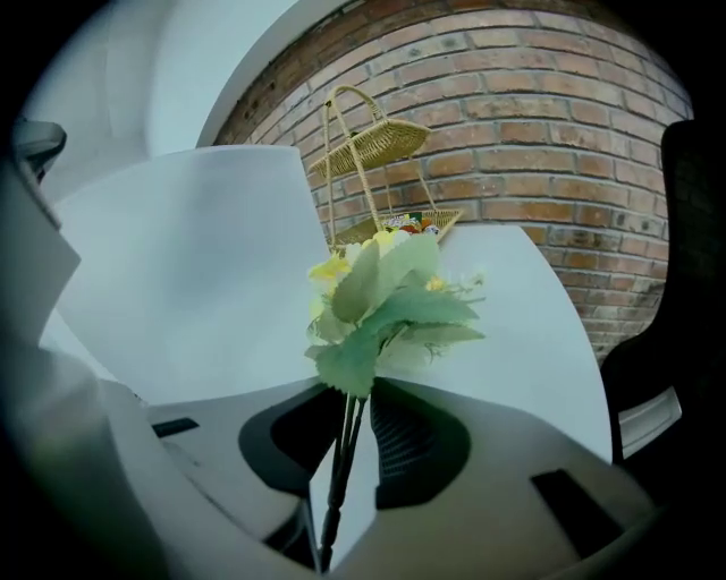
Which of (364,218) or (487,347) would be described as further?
(364,218)

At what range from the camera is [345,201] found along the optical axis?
0.499 metres

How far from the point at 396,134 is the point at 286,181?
0.534 ft

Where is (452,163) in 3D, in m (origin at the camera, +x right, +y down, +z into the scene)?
(0.204, -0.285, 0.313)

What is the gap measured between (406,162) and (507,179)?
23.9cm

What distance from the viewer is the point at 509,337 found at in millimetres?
142

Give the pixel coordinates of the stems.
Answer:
(339, 465)

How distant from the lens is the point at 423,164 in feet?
1.129

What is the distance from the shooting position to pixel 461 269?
25.2 cm

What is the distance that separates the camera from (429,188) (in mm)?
372

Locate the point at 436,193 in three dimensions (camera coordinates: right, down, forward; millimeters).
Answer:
(182, -235, 371)

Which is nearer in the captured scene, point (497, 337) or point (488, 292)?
point (497, 337)

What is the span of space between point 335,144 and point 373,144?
1.014 feet

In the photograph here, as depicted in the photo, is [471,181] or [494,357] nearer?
[494,357]

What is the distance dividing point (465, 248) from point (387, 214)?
0.238 meters

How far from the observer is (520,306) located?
16.1 centimetres

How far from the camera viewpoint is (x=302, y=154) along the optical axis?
45.9 centimetres

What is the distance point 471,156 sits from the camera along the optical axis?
0.284m
